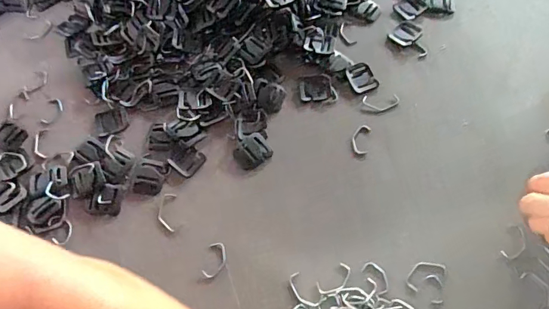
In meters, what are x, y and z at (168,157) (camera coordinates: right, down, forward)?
(-0.106, 0.003, 0.424)

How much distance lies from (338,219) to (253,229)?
0.080 meters

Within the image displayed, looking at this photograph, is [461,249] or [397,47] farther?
[397,47]

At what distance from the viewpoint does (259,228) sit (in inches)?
15.56

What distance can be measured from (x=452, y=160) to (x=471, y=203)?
4.6cm

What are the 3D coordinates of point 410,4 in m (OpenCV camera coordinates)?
(0.167, -0.183, 0.519)

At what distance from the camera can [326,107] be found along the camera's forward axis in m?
0.454

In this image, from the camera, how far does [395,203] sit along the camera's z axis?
40.3cm

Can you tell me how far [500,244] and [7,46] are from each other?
56.6 cm

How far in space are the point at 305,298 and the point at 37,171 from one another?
28.8cm

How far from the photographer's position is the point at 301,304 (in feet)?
1.186

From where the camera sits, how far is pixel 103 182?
1.347ft

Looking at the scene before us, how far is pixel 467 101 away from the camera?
45.1cm

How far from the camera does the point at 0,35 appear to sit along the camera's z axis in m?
0.503

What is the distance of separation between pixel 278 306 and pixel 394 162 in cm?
18.0

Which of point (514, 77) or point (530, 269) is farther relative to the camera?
point (514, 77)

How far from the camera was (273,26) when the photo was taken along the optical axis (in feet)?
1.551

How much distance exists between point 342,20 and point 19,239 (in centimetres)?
41.4

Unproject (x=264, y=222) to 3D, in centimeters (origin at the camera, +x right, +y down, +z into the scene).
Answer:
(-0.9, 6.3, 39.8)

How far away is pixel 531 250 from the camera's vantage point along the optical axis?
1.247 ft

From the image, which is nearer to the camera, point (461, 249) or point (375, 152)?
point (461, 249)
